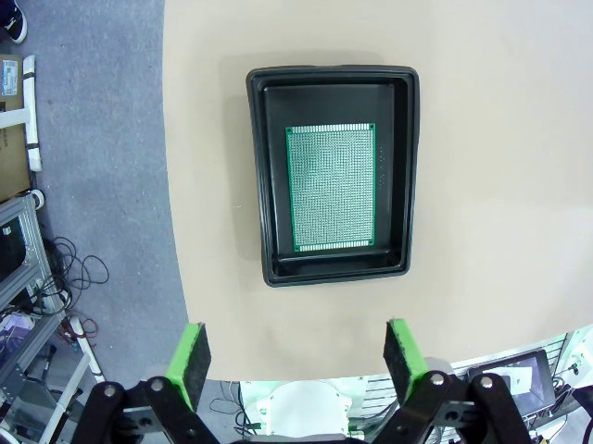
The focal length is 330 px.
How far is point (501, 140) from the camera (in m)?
0.293
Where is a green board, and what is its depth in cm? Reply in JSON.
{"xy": [330, 156], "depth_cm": 29.0}
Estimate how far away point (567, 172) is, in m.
0.310
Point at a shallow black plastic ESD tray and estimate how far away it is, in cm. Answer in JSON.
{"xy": [289, 96], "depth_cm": 26.7}
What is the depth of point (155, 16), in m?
0.926
